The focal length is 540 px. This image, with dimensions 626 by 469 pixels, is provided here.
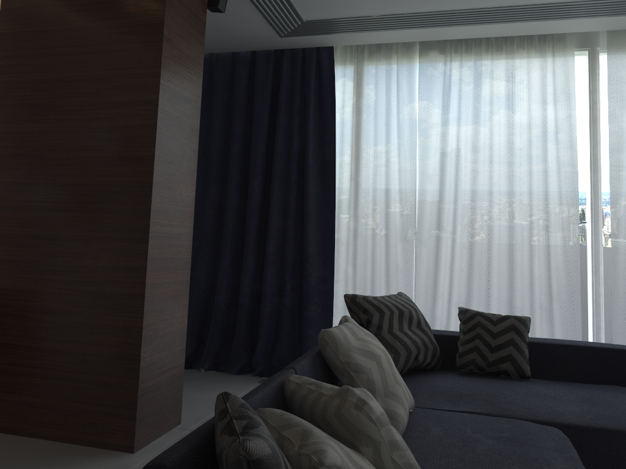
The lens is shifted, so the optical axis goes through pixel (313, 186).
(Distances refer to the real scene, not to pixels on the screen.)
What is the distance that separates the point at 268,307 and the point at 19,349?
1.79 meters

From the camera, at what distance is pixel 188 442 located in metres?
1.08

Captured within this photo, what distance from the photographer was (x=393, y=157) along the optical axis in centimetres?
412

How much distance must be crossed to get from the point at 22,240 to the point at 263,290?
5.89 ft

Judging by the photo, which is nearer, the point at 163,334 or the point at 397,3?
the point at 163,334

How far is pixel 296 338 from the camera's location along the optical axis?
13.5 feet

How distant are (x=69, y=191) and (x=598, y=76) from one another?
3570 millimetres

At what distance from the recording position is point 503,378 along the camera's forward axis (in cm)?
292

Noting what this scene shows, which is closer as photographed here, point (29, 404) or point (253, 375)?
point (29, 404)

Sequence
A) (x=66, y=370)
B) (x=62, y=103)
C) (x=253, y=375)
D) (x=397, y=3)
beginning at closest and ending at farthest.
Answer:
1. (x=66, y=370)
2. (x=62, y=103)
3. (x=397, y=3)
4. (x=253, y=375)

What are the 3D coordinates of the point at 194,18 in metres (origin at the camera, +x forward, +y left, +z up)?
(3.07, 0.68, 0.95)

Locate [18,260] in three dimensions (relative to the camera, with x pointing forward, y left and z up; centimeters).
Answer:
(282, 154, -39)

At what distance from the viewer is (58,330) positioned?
8.89 ft

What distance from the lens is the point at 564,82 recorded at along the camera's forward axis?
3.84m

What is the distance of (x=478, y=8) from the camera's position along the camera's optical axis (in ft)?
11.3

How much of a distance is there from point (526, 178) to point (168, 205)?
2500 mm

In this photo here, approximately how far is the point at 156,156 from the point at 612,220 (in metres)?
2.96

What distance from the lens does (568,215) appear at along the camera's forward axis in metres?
3.75

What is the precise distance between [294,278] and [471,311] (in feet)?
4.70

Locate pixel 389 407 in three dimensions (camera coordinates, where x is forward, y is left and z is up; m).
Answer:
(1.96, -0.28, -0.80)

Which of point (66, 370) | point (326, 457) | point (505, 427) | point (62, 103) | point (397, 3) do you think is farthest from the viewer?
point (397, 3)

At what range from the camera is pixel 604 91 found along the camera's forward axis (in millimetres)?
3929

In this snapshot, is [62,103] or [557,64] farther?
[557,64]
